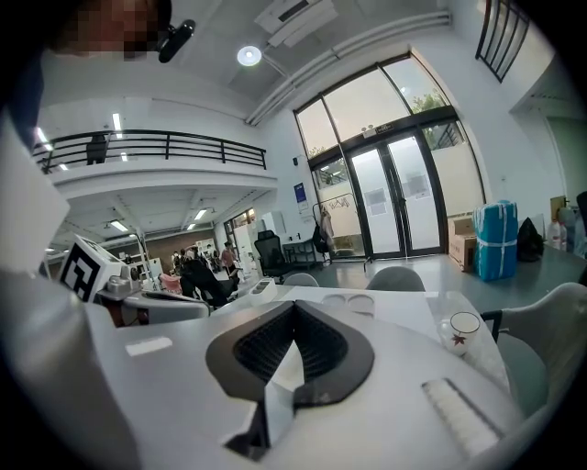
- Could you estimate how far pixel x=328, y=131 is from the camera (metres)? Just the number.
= 2.71
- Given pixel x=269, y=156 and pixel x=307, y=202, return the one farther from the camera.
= pixel x=269, y=156
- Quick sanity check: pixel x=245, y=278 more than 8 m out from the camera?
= Nope.
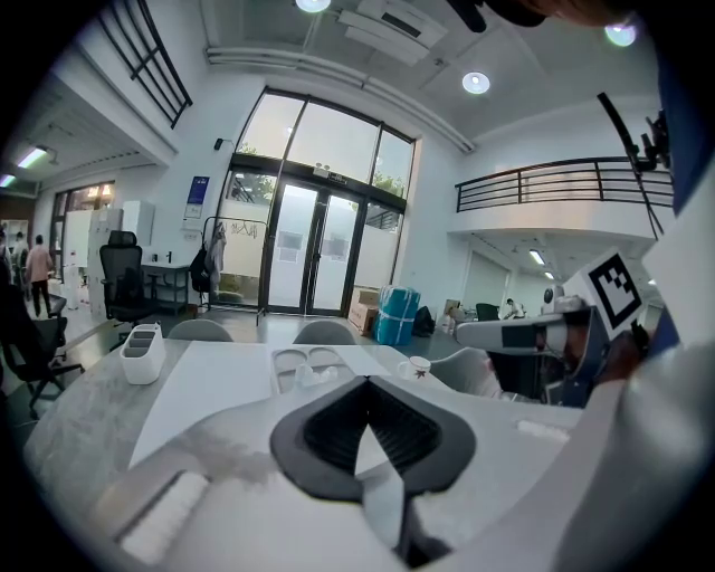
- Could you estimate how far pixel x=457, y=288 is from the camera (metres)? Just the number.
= 3.78
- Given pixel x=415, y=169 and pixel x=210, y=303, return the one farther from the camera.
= pixel x=415, y=169
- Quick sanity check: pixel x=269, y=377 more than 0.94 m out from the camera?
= Nope.
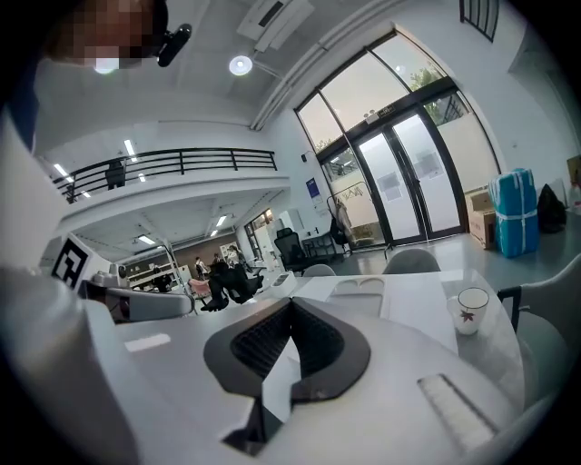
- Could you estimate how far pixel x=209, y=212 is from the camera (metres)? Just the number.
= 3.89
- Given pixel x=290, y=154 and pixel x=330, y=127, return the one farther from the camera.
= pixel x=290, y=154
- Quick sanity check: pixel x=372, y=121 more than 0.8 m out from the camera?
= Yep.
